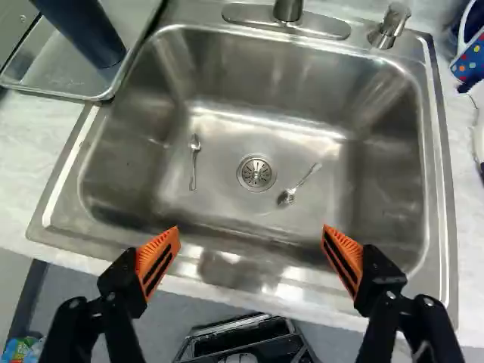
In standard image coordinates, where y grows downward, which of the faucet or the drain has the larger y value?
the drain

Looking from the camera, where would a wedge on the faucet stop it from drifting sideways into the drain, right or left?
left

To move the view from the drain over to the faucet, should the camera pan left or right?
right

